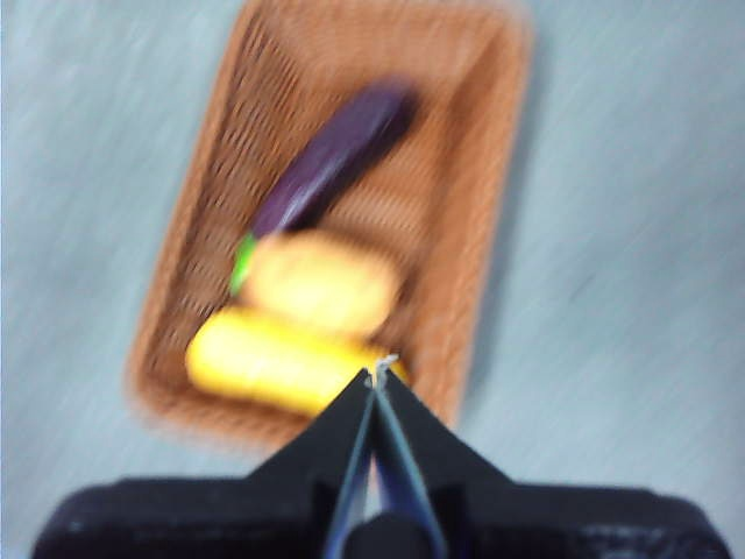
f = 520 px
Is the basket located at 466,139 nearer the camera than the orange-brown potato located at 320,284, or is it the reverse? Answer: orange-brown potato
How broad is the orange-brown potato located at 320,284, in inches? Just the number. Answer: 2.1
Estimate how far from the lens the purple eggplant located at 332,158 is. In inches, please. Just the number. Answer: 13.3
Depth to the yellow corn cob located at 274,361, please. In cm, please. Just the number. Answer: 30.9
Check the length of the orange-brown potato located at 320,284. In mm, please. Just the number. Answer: 90
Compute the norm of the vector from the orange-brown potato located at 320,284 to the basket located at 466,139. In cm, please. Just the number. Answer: 15.6
